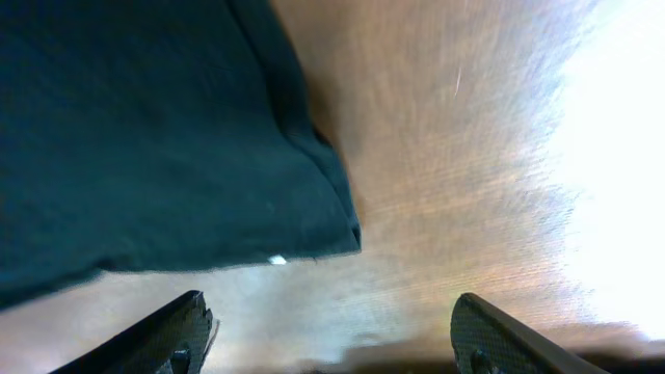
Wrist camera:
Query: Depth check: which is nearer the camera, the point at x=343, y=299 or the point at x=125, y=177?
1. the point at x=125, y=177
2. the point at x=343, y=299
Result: 1. the point at x=125, y=177
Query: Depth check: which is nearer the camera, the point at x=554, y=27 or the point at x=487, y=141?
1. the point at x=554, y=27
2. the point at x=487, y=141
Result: 1. the point at x=554, y=27
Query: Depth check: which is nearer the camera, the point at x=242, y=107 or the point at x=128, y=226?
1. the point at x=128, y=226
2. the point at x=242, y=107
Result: 2. the point at x=242, y=107
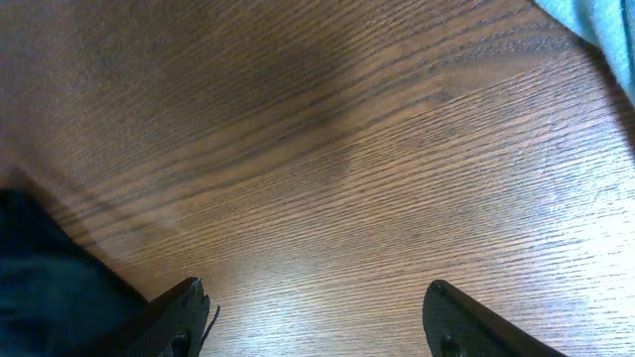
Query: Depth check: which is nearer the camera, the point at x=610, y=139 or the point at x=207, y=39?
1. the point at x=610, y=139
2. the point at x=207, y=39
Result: 1. the point at x=610, y=139
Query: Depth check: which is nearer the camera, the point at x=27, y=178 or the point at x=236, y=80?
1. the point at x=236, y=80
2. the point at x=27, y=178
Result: 1. the point at x=236, y=80
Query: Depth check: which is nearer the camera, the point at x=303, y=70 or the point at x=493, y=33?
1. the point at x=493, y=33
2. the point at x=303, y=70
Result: 1. the point at x=493, y=33
